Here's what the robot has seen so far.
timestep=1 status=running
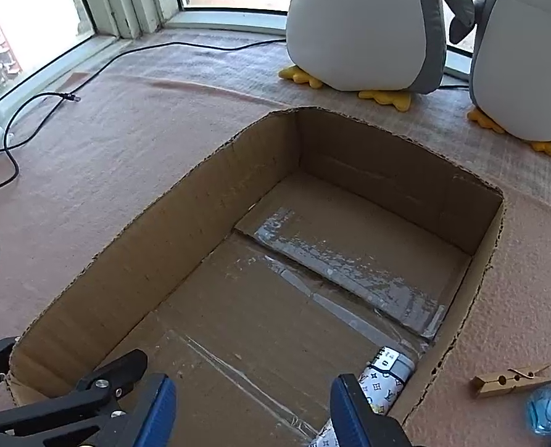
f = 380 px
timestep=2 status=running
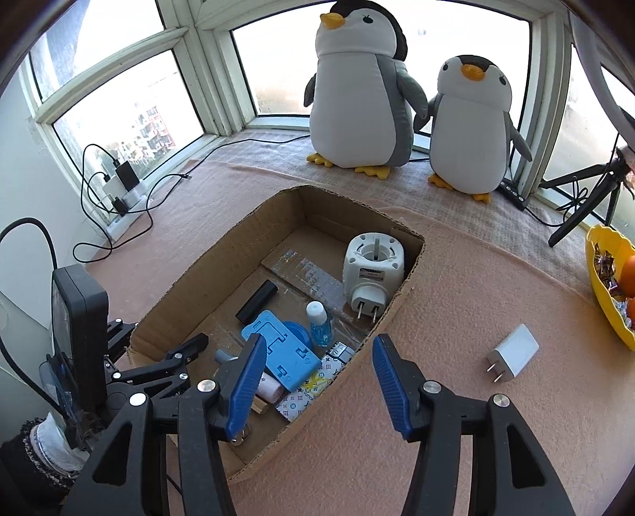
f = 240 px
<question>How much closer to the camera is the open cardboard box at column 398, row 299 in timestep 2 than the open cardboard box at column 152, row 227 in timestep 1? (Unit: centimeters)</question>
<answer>4.4 centimetres.</answer>
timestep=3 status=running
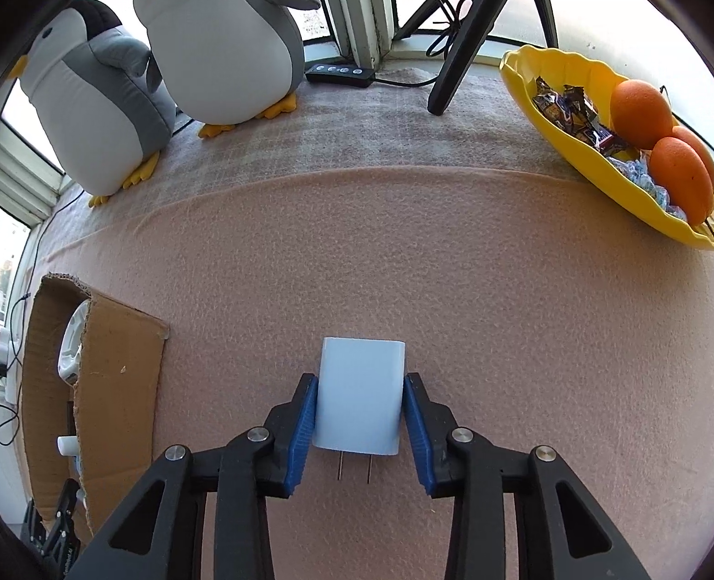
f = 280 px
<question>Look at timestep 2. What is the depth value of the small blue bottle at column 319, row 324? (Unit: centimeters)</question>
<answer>18.6 centimetres.</answer>
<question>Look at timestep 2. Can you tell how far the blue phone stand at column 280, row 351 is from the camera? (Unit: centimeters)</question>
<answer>19.9 centimetres.</answer>
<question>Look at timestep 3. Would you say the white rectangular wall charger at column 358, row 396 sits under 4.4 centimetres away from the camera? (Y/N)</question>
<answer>N.</answer>
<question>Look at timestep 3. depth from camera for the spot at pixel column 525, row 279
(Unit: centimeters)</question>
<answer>13.0 centimetres.</answer>
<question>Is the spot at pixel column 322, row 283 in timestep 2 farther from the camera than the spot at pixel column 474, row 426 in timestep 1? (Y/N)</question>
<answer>Y.</answer>
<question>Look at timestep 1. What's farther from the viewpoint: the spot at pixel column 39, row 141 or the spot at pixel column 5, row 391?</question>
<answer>The spot at pixel column 39, row 141.</answer>
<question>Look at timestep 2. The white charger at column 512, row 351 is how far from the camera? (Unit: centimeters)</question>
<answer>16.1 centimetres.</answer>
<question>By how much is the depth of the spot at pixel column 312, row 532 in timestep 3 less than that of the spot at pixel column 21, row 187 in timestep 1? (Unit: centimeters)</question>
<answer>24.5 centimetres.</answer>
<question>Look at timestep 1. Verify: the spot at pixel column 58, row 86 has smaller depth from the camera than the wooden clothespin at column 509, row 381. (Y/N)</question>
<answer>N.</answer>
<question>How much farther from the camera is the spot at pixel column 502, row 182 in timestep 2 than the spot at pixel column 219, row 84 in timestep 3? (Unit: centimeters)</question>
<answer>13.4 centimetres.</answer>
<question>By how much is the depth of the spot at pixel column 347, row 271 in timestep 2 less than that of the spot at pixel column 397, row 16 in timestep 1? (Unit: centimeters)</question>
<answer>11.4 centimetres.</answer>
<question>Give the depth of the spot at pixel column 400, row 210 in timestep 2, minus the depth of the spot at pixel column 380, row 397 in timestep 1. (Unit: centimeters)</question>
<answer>12.6 centimetres.</answer>
